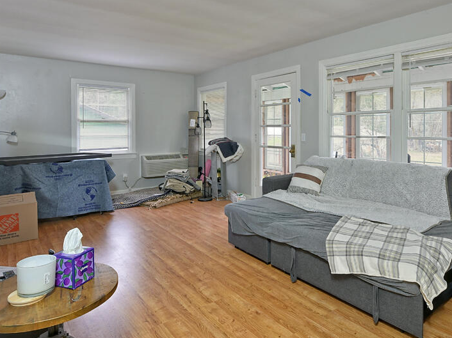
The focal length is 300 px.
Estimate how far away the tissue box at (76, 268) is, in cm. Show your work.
Edge pixels: (93, 247), (56, 286)
Physical size ≈ 22.7 cm
Size in pixels = sqrt((93 - 56)^2 + (286 - 247)^2) = 54 px
Depth = focal length * physical size / size in pixels = 300 * 22.7 / 54 = 126.1 cm
